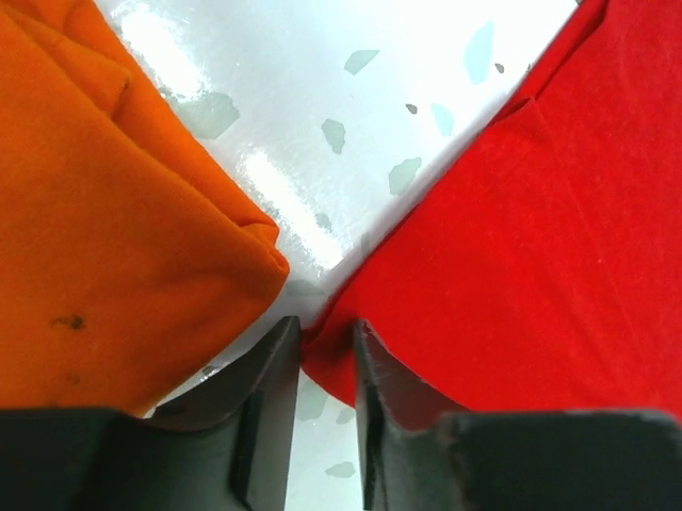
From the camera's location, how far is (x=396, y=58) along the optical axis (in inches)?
5.62

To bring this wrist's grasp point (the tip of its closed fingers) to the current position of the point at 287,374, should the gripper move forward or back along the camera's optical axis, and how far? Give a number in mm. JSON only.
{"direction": "back", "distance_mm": 30}

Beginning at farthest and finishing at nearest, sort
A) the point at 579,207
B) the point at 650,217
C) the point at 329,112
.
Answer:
the point at 650,217, the point at 579,207, the point at 329,112

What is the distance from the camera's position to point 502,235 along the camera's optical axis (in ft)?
0.58

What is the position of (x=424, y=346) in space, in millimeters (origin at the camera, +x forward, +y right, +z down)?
(173, 32, 37)

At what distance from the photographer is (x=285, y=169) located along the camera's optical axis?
0.14m

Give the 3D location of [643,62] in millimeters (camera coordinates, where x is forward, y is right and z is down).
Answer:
(186, 134, -89)

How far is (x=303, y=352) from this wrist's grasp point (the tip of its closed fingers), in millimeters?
14

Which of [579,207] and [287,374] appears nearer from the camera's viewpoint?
[287,374]

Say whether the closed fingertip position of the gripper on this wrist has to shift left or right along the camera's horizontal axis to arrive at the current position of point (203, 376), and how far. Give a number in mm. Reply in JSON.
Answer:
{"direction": "left", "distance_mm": 42}

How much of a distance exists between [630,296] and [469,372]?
0.11 meters

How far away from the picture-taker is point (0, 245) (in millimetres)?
84

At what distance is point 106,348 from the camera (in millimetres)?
94

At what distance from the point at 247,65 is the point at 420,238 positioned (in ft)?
0.28

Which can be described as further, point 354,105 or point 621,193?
point 621,193

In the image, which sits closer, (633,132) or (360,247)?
(360,247)

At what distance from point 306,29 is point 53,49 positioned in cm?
7.1

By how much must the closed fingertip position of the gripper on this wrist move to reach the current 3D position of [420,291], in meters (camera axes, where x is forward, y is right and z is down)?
(0.018, 0.037, -0.012)

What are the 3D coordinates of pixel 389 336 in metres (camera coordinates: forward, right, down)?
(0.166, 0.017, 0.031)

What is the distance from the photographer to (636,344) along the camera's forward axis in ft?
0.78

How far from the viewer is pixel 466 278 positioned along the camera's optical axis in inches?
6.81

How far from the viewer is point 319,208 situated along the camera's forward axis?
14.5 centimetres

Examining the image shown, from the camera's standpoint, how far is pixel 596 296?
0.695 feet

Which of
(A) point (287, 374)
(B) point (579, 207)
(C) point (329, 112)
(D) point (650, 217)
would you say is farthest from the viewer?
(D) point (650, 217)

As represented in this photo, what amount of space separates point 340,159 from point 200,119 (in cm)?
4.7

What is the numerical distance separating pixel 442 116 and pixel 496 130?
2.5cm

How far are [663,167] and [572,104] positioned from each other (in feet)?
0.25
